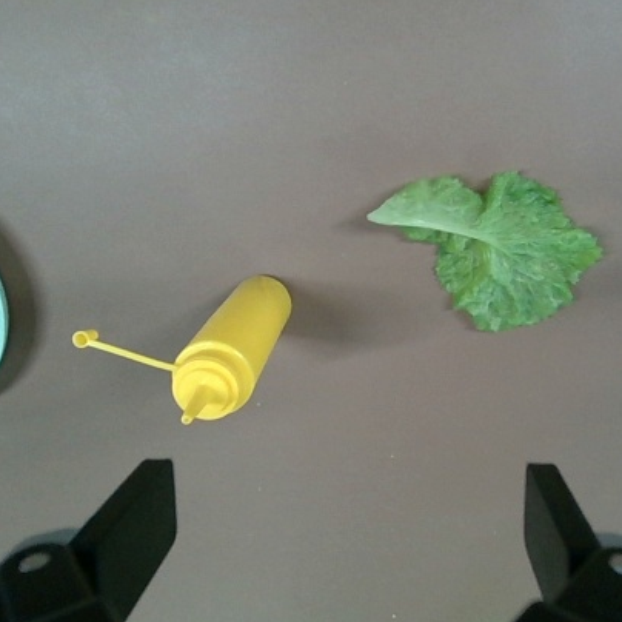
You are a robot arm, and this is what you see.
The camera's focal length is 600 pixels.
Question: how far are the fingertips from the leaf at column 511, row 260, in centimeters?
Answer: About 30.2 cm from the leaf at column 511, row 260.

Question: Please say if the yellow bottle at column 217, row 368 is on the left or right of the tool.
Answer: Left, I think.

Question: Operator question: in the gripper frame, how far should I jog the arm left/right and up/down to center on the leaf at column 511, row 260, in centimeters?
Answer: Aligning the claw with the leaf at column 511, row 260 in the end effector's frame takes 10.0 cm to the right and 2.6 cm up.

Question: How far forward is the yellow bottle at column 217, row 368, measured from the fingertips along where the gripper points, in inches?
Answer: It's 6.7 in.

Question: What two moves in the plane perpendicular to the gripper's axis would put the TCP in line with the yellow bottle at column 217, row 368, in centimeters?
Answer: It's 8.7 cm to the left and 2.1 cm down in the gripper's frame.

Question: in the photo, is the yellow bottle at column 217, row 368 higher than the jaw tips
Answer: Yes.

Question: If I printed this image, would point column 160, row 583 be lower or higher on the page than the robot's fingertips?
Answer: Point column 160, row 583 is lower in the image.

